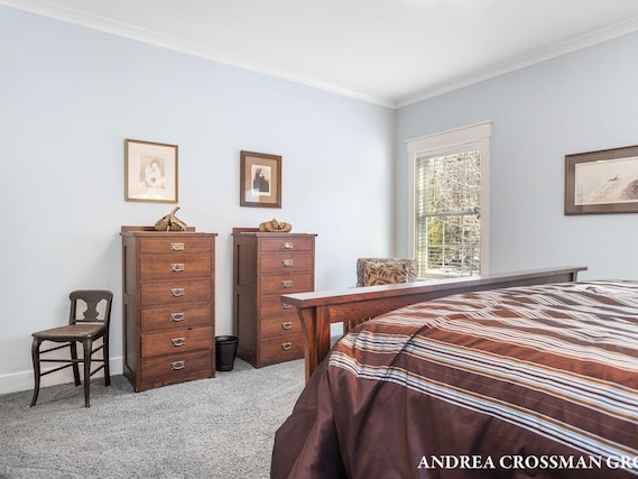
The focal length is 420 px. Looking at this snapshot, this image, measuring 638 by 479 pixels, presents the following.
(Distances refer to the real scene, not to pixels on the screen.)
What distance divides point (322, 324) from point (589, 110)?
314 centimetres

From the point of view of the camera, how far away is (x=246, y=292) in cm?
359

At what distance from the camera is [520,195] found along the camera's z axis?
378 cm

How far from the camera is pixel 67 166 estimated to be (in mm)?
3036

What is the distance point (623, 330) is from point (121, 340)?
3.24 meters

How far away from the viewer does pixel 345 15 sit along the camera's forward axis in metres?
3.01

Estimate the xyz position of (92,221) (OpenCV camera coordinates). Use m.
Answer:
(-1.69, -0.13, 3.14)

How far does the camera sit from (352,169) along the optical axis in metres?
4.62

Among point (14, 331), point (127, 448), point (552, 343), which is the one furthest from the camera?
point (14, 331)

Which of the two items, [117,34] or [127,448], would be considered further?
[117,34]

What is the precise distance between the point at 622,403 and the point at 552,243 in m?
3.12

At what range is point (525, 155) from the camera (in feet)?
12.3

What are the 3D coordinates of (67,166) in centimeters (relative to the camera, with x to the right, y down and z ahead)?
(-181, -53, 304)

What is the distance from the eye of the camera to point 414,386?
110 cm

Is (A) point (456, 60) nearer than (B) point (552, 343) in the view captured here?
No

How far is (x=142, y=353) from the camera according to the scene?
2.87 m

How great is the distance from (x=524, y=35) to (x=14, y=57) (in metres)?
3.74

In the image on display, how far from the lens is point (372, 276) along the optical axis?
4117mm

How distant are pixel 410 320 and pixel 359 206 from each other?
135 inches

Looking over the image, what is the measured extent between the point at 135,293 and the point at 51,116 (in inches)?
54.9

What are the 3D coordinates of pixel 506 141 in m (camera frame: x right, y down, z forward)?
(1.75, -0.91, 3.88)

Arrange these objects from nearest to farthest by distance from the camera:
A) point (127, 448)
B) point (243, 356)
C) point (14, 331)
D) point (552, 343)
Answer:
point (552, 343), point (127, 448), point (14, 331), point (243, 356)

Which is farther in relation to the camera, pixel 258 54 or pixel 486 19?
pixel 258 54
